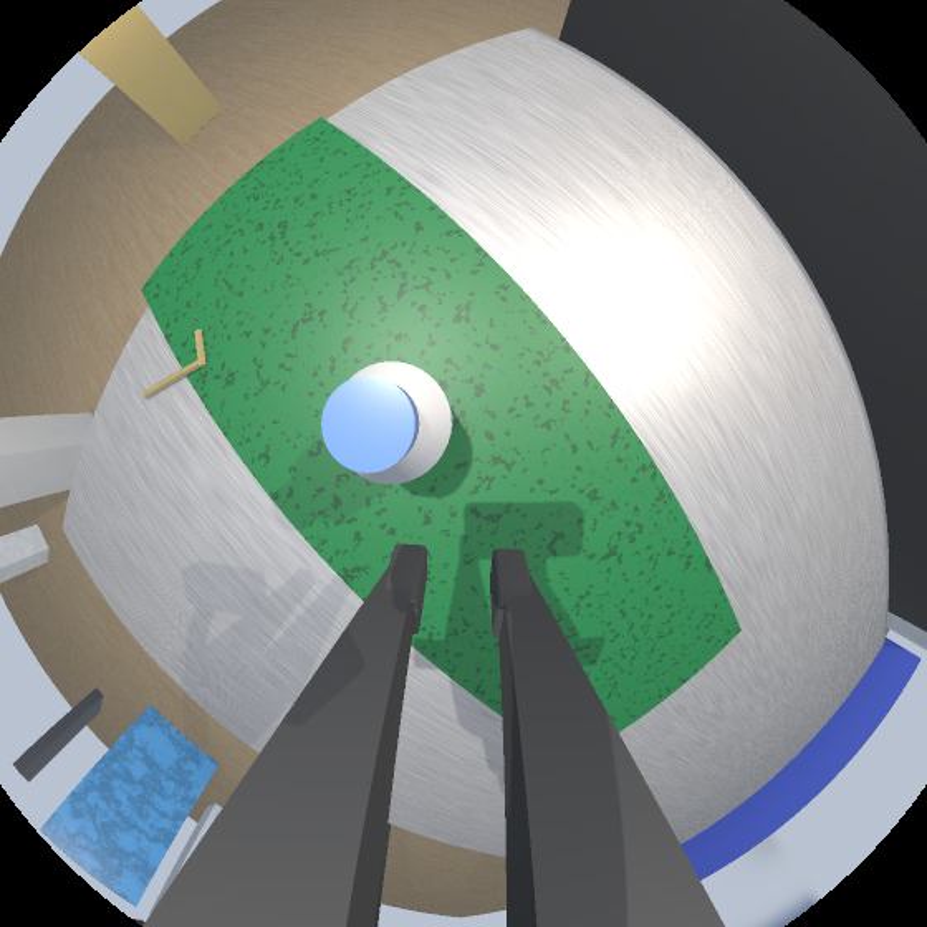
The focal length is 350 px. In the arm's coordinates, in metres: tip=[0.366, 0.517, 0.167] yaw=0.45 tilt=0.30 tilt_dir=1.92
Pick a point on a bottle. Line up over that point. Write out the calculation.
Bottle: pixel (388, 422)
Going straight down, the gripper lands at: (456, 480)
Gap right in the picture: about -0.024 m
Gap up in the picture: about 0.038 m
Picture right, in the arm's axes = (cos(yaw), sin(yaw)) = (cos(0.45), sin(0.45)) = (0.900, 0.435)
Picture up, in the arm's axes = (-sin(yaw), cos(yaw)) = (-0.435, 0.900)
Move = gap right * picture right + gap up * picture up = -0.024 * (0.900, 0.435) + 0.038 * (-0.435, 0.900) = (-0.038, 0.024) m
Goal = tip + move = (0.366, 0.517) + (-0.038, 0.024) = (0.328, 0.541) m
Distance to move = sqrt((-0.038)^2 + 0.024^2) = 0.045 m
Lined up before the move (within 0.02 m)? 0.045 >= 0.02, so no
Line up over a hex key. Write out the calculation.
Hex key: pixel (184, 369)
Going straight down, the gripper lands at: (456, 480)
Gap right in the picture: about -0.219 m
Gap up in the picture: about 0.077 m
Picture right, in the arm's axes = (cos(yaw), sin(yaw)) = (cos(0.45), sin(0.45)) = (0.900, 0.435)
Picture up, in the arm's axes = (-sin(yaw), cos(yaw)) = (-0.435, 0.900)
Move = gap right * picture right + gap up * picture up = -0.219 * (0.900, 0.435) + 0.077 * (-0.435, 0.900) = (-0.231, -0.026) m
Goal = tip + move = (0.366, 0.517) + (-0.231, -0.026) = (0.135, 0.491) m
Distance to move = sqrt((-0.231)^2 + (-0.026)^2) = 0.232 m
Lined up before the move (within 0.02 m)? 0.232 >= 0.02, so no
